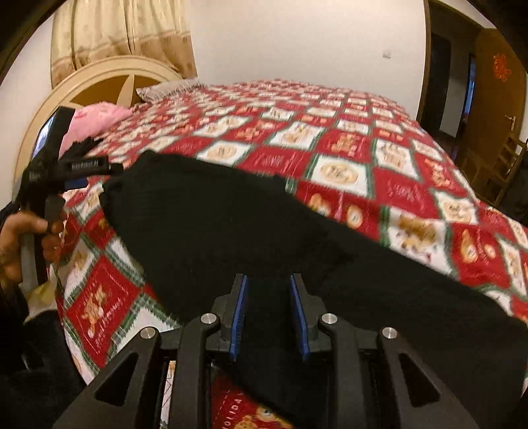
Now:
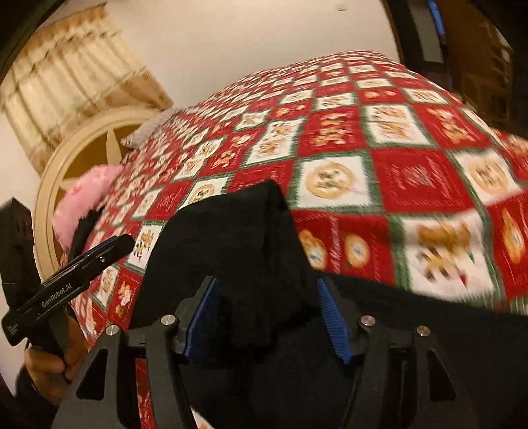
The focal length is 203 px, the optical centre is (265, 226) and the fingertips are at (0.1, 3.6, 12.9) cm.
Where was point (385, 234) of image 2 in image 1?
[376, 212]
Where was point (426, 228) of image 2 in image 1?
[405, 219]
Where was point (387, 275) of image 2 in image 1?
[373, 237]
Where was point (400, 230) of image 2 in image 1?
[387, 214]
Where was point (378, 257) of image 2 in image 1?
[369, 224]
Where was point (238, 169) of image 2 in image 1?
[261, 144]
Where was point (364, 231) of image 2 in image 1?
[361, 206]
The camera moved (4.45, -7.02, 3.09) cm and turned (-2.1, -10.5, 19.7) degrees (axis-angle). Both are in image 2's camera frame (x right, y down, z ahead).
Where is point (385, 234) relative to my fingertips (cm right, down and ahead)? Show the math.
Match in image 1: (376, 212)
Lens distortion: too large to triangulate
Depth ≈ 13.3 cm
Right of the camera ≈ 9.0 cm
Down from the camera ≈ 0.5 cm
Offset = (right, down, depth) − fingertips = (9.0, 0.5, 13.3) − (0.1, 3.6, 12.9) = (8.9, -3.1, 0.4) cm
Between the fingers? no
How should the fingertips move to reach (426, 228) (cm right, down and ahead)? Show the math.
Match in image 1: (405, 219)
Lens distortion: too large to triangulate
Depth ≈ 11.3 cm
Right of the camera ≈ 11.6 cm
Down from the camera ≈ 0.1 cm
Offset = (right, down, depth) − fingertips = (11.6, 0.1, 11.3) − (0.1, 3.6, 12.9) = (11.5, -3.5, -1.6) cm
Between the fingers? no
